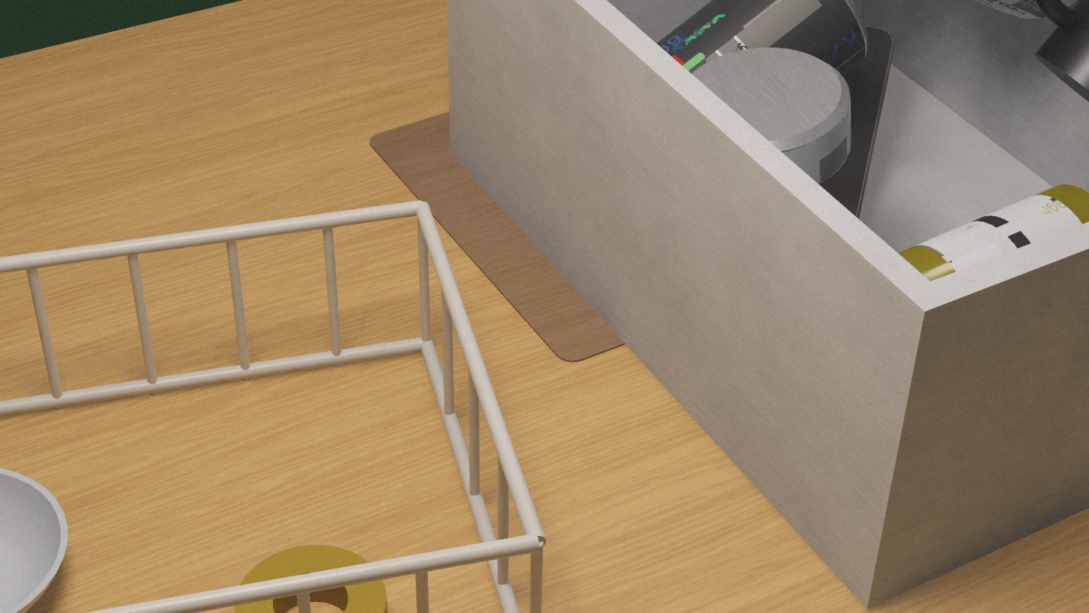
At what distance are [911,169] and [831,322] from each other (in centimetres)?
32.8

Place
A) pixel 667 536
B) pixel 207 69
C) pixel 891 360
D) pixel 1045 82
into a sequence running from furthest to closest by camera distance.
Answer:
pixel 207 69 > pixel 1045 82 > pixel 667 536 > pixel 891 360

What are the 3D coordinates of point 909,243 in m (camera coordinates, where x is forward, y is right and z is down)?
(1.005, 0.201, -0.035)

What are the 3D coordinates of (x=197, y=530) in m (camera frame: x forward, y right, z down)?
(0.835, -0.158, 0.102)

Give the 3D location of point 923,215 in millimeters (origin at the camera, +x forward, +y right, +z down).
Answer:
(1024, 213, -51)

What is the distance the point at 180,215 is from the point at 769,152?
386 mm

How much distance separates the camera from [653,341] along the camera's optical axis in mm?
910

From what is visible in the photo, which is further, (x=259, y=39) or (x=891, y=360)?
(x=259, y=39)

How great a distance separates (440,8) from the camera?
1199mm

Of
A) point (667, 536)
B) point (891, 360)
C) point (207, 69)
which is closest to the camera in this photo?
point (891, 360)

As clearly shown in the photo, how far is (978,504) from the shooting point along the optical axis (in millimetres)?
800

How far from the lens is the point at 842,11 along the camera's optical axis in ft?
3.075

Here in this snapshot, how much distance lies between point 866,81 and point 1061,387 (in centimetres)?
30.8

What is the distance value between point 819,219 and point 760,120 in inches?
5.12

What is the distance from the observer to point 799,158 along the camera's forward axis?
2.796ft

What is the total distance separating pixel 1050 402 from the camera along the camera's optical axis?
30.76 inches

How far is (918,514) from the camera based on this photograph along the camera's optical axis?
779mm

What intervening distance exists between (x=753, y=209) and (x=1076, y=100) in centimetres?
31.1

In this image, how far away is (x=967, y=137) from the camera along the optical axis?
42.75 inches

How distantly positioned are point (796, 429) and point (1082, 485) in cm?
14.1

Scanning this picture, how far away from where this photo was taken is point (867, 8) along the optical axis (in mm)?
1152

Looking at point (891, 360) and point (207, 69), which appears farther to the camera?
point (207, 69)
